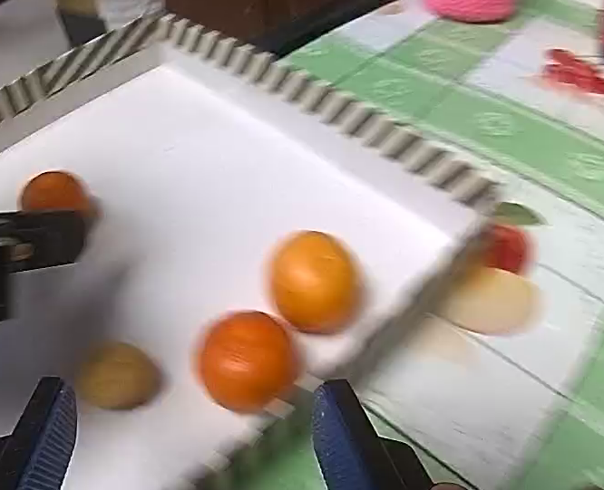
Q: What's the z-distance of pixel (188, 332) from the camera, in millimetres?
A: 194 mm
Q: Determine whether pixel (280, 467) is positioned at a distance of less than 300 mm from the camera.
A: yes
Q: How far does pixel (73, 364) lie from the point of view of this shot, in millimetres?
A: 185 mm
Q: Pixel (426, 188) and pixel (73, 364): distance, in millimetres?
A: 150 mm
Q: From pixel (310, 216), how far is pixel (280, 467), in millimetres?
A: 106 mm
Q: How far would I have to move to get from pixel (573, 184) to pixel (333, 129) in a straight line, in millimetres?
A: 121 mm
